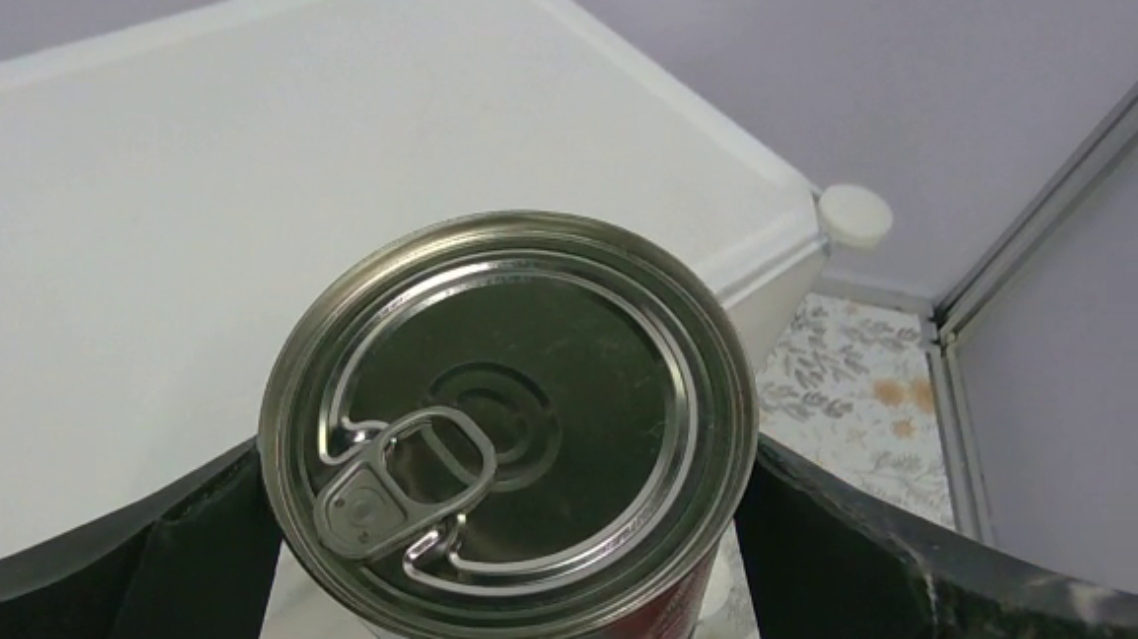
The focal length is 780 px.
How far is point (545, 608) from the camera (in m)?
0.11
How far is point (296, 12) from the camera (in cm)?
42.3
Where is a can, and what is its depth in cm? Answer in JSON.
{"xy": [509, 432], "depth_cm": 12.1}
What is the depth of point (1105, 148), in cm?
62.4
